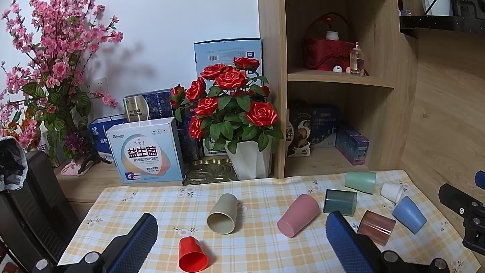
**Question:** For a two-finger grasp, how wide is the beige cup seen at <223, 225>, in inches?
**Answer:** Somewhere near 2.5 in.

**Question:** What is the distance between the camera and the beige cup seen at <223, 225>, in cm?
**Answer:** It's roughly 53.3 cm from the lens.

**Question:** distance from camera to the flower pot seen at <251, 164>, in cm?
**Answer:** Maybe 68.0 cm.

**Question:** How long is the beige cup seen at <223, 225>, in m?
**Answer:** About 0.111 m.

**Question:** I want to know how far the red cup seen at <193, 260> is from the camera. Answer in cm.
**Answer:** Somewhere near 42.6 cm.

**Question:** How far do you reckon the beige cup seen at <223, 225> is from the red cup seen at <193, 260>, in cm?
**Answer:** Close to 13.6 cm.

